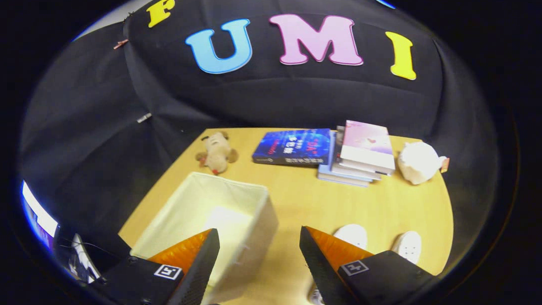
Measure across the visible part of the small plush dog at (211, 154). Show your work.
Actual size ≈ 14.6 cm
Endpoints: (198, 162), (230, 145)
Size in pixels = √((230 − 198)² + (162 − 145)²) = 36 px
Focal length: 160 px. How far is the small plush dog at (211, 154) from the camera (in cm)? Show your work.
Distance from the camera = focal length × actual size / size in pixels = 160 × 14.6 / 36 = 64.9 cm
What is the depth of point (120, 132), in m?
0.706
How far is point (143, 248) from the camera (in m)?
0.222
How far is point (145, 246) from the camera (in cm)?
22.9
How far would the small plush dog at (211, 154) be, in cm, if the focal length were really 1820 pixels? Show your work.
Distance from the camera = focal length × actual size / size in pixels = 1820 × 14.6 / 36 = 738.1 cm
